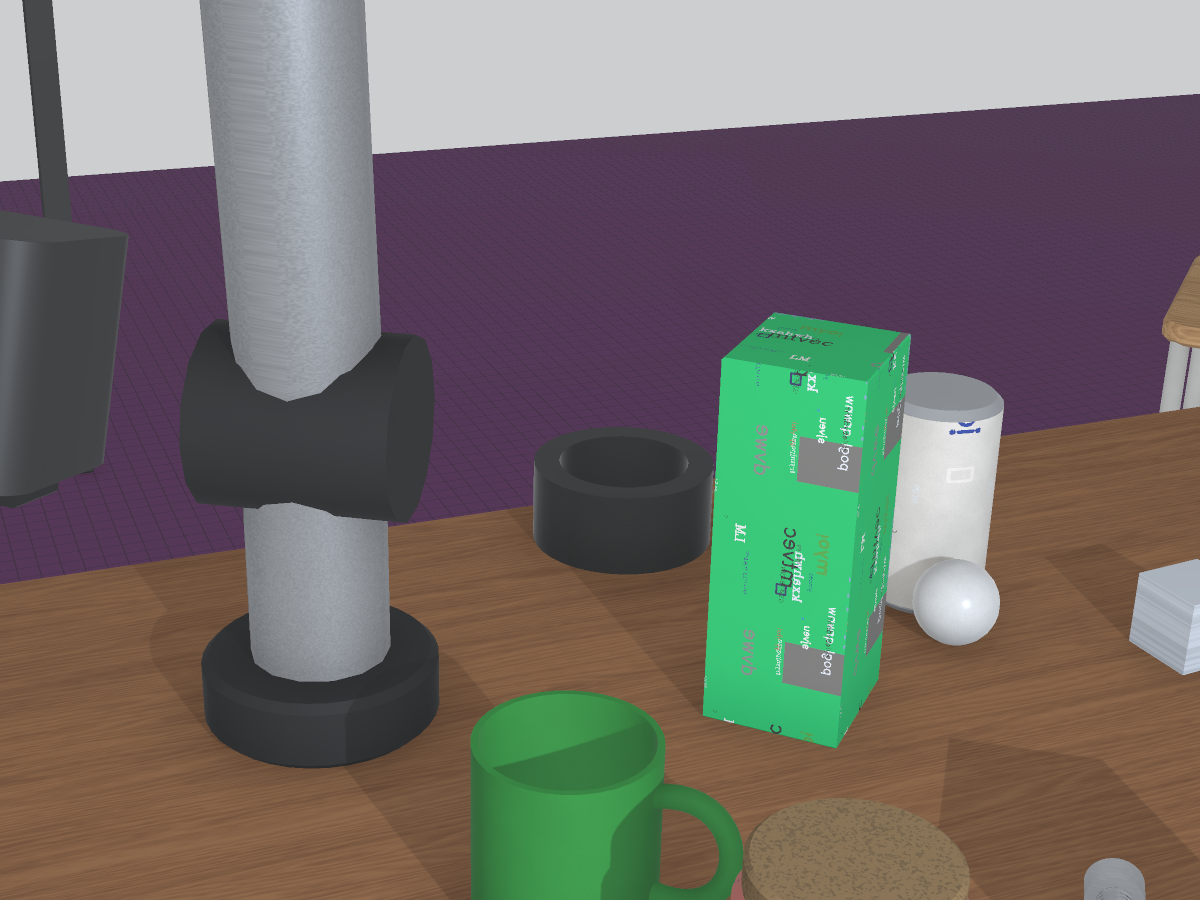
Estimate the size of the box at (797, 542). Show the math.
Actual size ≈ 20.3 cm
Endpoints: (779, 734), (819, 319)
Size in pixels = √((819 - 779)² + (734 - 319)²) = 417 px
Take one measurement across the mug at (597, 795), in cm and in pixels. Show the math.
Actual size ≈ 9.3 cm
Endpoints: (471, 795), (706, 795)
Size in pixels = 706 - 471 = 235 px
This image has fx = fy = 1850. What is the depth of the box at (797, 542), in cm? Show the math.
Depth = focal length · actual size / size in pixels = 1850 · 20.3 / 417 = 90.1 cm
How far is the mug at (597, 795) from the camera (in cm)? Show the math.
Depth = focal length · actual size / size in pixels = 1850 · 9.3 / 235 = 73.2 cm
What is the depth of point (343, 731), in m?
0.860
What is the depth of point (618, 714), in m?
0.772
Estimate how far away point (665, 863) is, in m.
0.808
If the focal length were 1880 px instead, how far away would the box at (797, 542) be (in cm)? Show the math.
Depth = focal length · actual size / size in pixels = 1880 · 20.3 / 417 = 91.5 cm
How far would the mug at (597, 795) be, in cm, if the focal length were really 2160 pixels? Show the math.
Depth = focal length · actual size / size in pixels = 2160 · 9.3 / 235 = 85.5 cm
